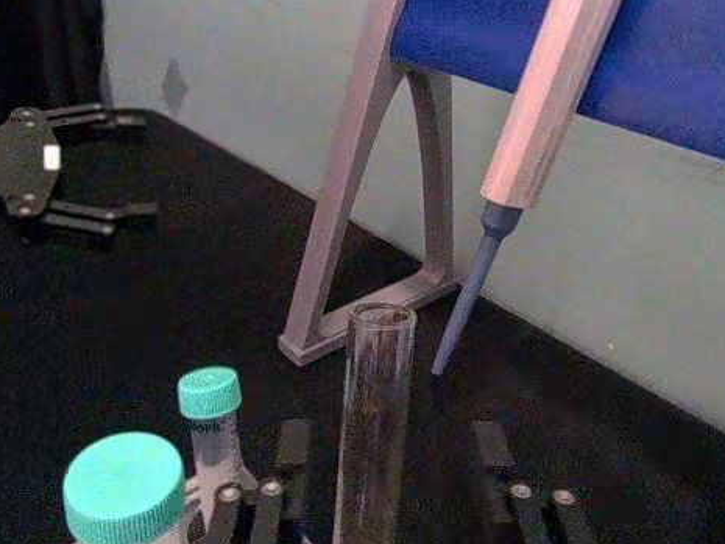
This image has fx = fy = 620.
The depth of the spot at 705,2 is 23.2 cm.
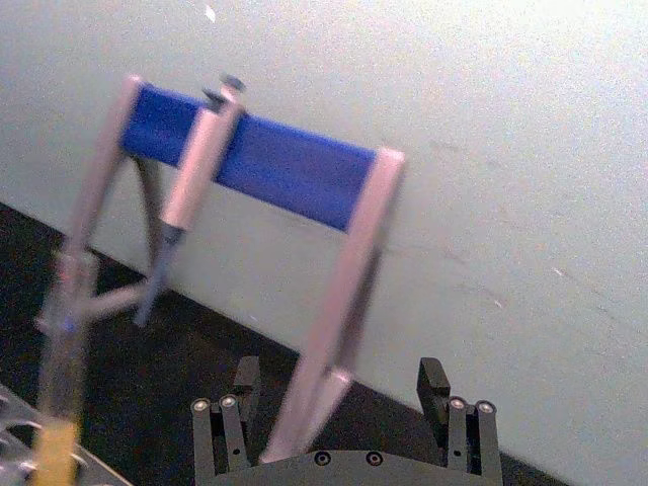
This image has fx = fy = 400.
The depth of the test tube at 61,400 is 22.7 cm.
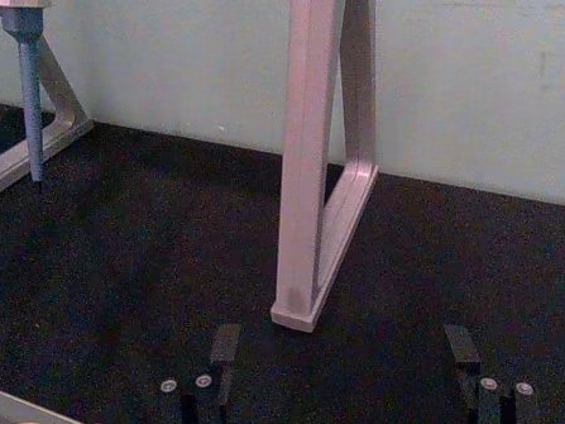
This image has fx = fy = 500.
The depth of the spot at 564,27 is 30.3 cm.
